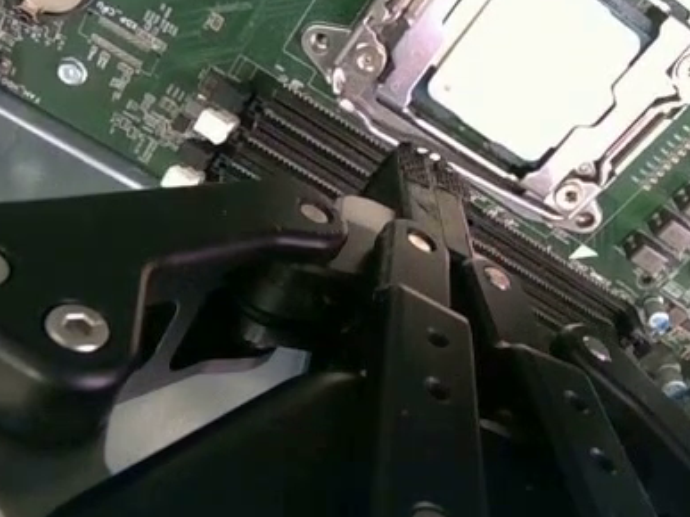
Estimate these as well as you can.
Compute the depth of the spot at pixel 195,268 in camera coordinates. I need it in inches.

The camera is 3.6 inches from the spot at pixel 195,268.

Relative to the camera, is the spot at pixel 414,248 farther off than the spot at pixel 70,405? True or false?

True.

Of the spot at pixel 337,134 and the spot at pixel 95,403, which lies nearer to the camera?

The spot at pixel 95,403, it seems.

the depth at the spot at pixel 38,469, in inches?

It's about 2.7 inches away.

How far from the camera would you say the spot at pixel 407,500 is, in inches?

About 2.6 inches from the camera.

